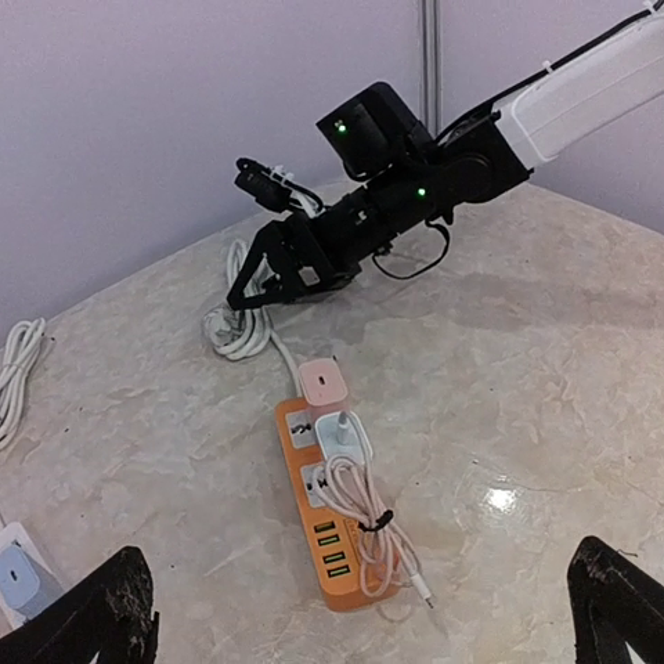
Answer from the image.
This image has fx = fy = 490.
1. If I nudge the white power strip at pixel 14,533 closer to the orange power strip at pixel 331,533, which way does it travel in the photo, left or right?
Right
2. Which of the orange power strip at pixel 331,533 or the white power strip at pixel 14,533 could be slid right, as the camera sees it, without getting any closer to the other?
The orange power strip
